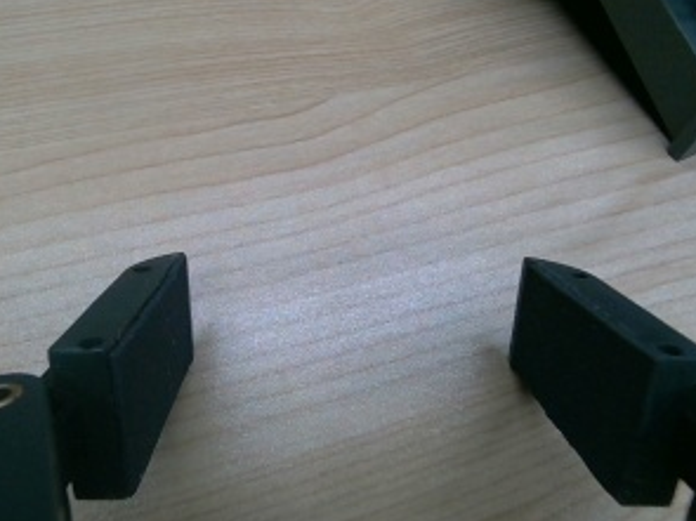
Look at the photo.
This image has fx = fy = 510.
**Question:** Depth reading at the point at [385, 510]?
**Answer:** 96 mm.

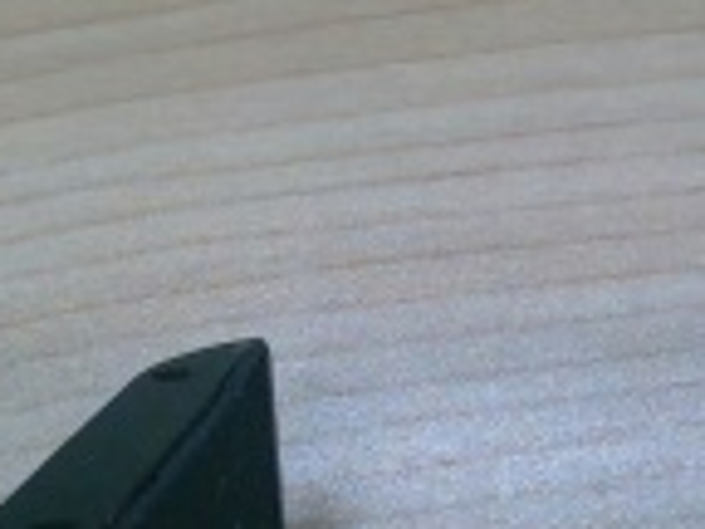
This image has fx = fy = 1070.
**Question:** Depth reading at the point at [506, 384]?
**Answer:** 114 mm.

